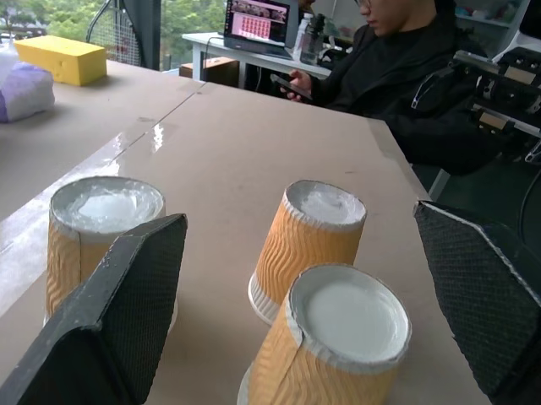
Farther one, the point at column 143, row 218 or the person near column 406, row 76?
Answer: person near column 406, row 76
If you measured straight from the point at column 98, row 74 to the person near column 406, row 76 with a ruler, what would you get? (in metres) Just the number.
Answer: 0.704
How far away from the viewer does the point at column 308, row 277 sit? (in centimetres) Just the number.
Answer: 15.2
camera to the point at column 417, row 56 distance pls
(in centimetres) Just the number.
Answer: 83.6
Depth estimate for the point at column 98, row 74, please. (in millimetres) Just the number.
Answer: 579
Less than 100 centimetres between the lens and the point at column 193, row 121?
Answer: yes
